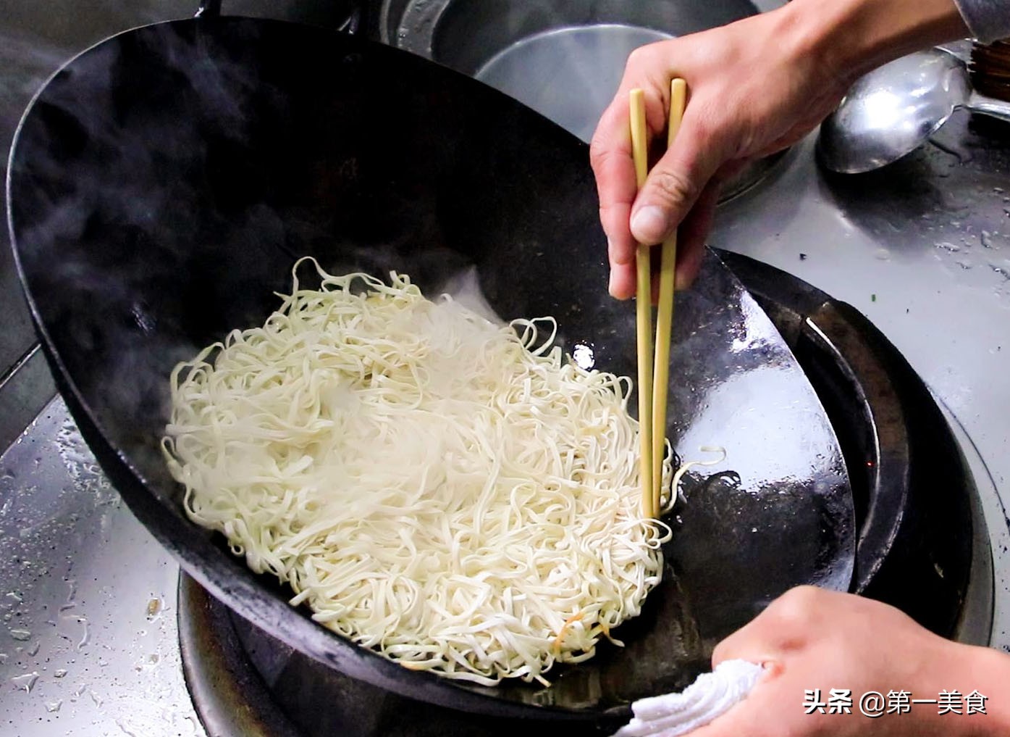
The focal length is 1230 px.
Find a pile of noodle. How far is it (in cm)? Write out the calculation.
Position in the image: (422, 476)
Opposite edges: (176, 367), (652, 585)
Span in pixels = sqrt((652 - 176)**2 + (585 - 367)**2) = 524 px
Physical span ~ 26.9 cm
Distance = focal length * physical span / span in pixels = 1230 * 26.9 / 524 = 63.1 cm
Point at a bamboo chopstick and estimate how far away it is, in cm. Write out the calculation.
Position in the image: (665, 319)
Opposite edges: (656, 512), (677, 79)
Span in pixels = sqrt((677 - 656)**2 + (512 - 79)**2) = 434 px
Physical span ~ 21.1 cm
Distance = focal length * physical span / span in pixels = 1230 * 21.1 / 434 = 59.8 cm
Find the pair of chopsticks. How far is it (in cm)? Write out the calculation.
Position in the image: (644, 312)
Opposite edges: (651, 516), (675, 79)
Span in pixels = sqrt((675 - 651)**2 + (516 - 79)**2) = 438 px
Physical span ~ 21.4 cm
Distance = focal length * physical span / span in pixels = 1230 * 21.4 / 438 = 60.1 cm
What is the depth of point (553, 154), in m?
0.694
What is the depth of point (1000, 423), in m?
0.736
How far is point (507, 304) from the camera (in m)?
0.724
